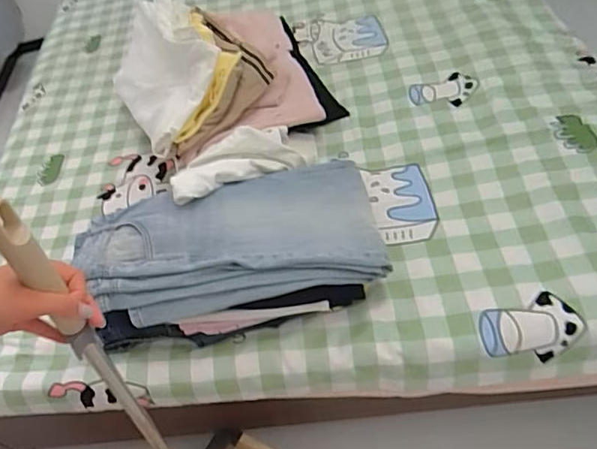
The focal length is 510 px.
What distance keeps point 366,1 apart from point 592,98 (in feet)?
2.394

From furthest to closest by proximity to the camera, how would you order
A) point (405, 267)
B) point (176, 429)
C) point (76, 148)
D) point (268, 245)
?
point (76, 148), point (176, 429), point (405, 267), point (268, 245)

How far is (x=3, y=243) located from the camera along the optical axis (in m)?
0.346

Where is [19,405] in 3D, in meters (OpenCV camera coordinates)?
(-0.512, 0.331, 0.857)

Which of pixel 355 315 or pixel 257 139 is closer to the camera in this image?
pixel 355 315

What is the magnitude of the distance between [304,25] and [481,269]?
0.969 m

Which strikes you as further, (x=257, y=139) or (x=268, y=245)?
(x=257, y=139)

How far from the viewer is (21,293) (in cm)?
37.4

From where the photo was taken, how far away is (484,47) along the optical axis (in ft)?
4.344

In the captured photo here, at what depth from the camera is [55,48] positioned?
65.82 inches

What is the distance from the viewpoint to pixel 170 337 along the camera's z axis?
898 millimetres

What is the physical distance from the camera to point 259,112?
114.1 cm

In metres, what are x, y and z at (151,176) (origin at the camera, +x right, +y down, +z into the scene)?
(-0.356, -0.113, 1.187)

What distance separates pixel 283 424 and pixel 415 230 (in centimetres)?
49.2

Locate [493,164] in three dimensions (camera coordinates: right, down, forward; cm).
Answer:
(37.5, -11.5, 107.3)

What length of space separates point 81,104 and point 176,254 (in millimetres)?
859

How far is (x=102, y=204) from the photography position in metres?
1.149

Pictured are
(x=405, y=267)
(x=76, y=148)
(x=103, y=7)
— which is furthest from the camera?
(x=103, y=7)

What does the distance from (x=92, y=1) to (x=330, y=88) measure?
3.747ft

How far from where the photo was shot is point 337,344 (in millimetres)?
849

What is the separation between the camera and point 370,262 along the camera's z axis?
82.0cm

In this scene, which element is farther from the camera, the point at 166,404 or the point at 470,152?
the point at 470,152

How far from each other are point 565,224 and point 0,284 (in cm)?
90.0
